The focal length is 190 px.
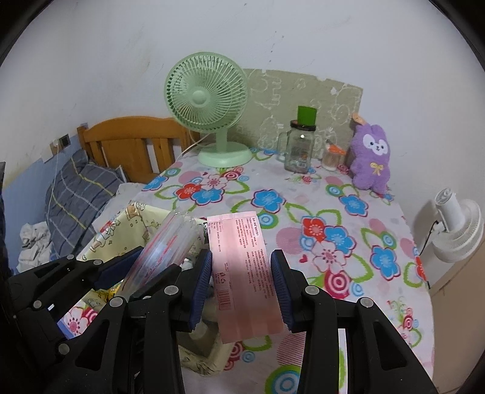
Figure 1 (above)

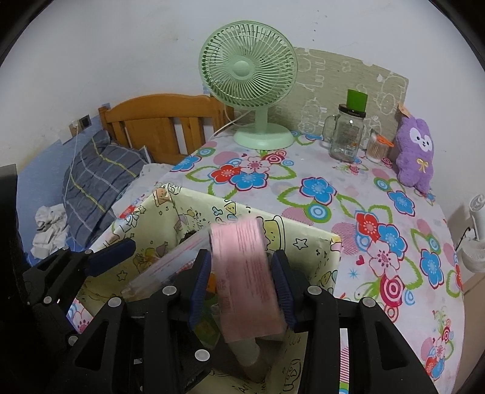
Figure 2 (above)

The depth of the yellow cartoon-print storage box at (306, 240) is 15.3 cm.
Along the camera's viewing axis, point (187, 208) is 20.1 cm out.
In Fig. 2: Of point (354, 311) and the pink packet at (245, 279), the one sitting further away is the pink packet at (245, 279).
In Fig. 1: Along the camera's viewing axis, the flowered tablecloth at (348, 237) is 32.3 cm out.
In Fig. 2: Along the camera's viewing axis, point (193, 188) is 35.1 cm out.
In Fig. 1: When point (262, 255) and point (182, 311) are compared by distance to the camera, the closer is point (182, 311).
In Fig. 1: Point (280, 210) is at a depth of 38.1 cm.
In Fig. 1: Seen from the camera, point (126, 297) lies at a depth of 11.2 cm.
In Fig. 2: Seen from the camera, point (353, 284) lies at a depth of 19.9 cm.
